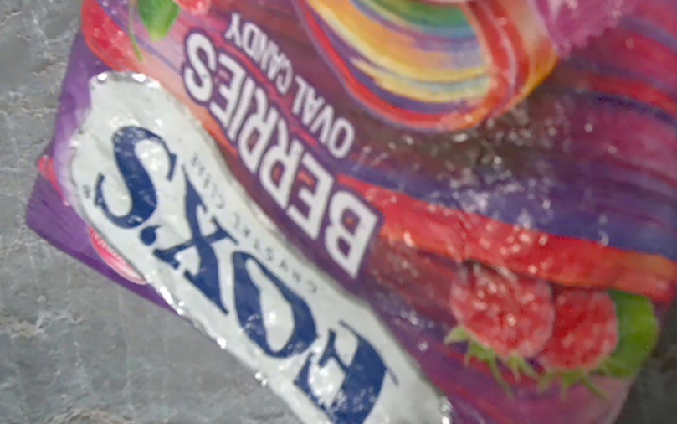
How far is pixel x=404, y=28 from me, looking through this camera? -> 0.071m
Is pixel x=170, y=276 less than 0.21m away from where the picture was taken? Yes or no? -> Yes
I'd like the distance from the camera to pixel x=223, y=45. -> 0.095m
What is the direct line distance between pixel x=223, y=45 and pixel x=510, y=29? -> 0.050m
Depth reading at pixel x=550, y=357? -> 0.067m
